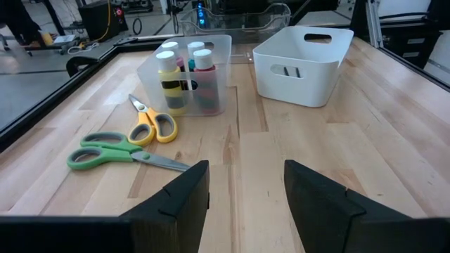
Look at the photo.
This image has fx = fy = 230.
required lateral move for the smooth white plastic bin at column 294, row 90: Right
end effector tip to the green-handled scissors at column 119, row 151 distance: 26 cm
fingertip distance (the yellow-handled scissors at column 150, row 120): 30 cm
axial distance tip to the smooth white plastic bin at column 294, row 90: 27 cm
